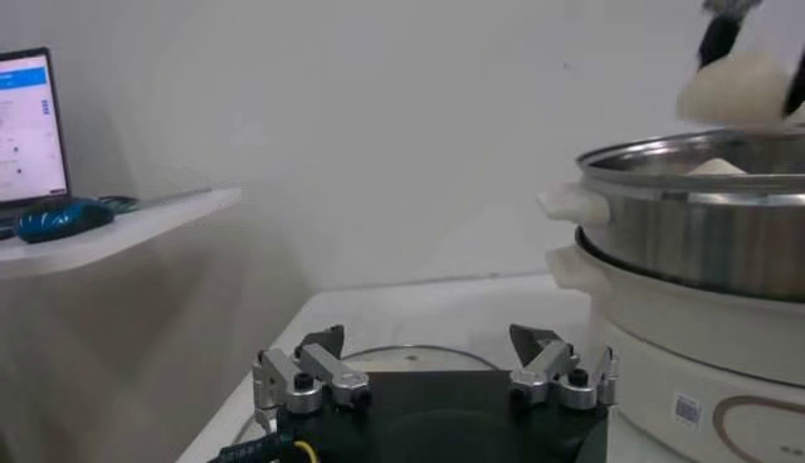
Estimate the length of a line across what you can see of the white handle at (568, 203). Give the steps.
True span ≈ 5.3 cm
Endpoints: (540, 203), (608, 203)
Span in the image = 608 - 540 = 68 px
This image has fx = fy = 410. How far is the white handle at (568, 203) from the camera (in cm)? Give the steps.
Depth = focal length × true span / span in the image = 410 × 5.3 / 68 = 32.0 cm
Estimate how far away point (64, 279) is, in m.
0.81
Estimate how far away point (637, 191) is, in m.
0.28
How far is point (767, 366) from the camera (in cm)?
24.6
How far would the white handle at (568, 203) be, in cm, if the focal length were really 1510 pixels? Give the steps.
Depth = focal length × true span / span in the image = 1510 × 5.3 / 68 = 117.7 cm
